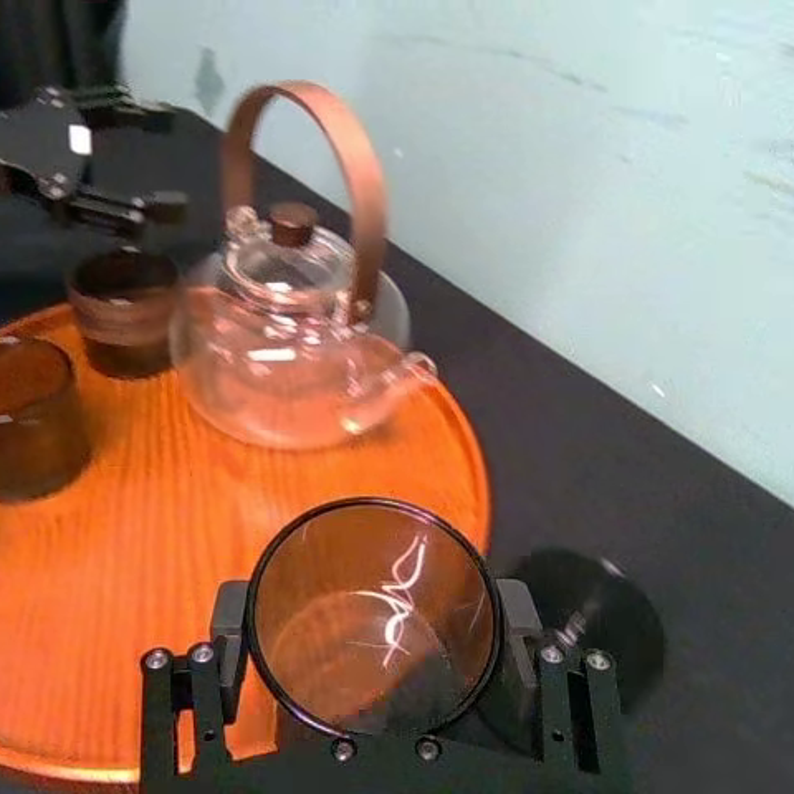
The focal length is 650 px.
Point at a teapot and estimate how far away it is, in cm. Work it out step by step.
Pixel: (288, 334)
Edge pixels: (233, 111), (327, 445)
Span in the image = √((327 − 233)² + (445 − 111)²) = 347 px
Physical span ≈ 18.9 cm
Distance from the camera = focal length × physical span ÷ span in the image = 650 × 18.9 ÷ 347 = 35.4 cm
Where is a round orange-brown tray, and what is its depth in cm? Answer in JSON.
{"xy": [2, 621], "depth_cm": 28.6}
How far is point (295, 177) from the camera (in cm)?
70.6
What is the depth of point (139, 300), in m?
0.384
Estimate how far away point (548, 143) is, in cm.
44.8
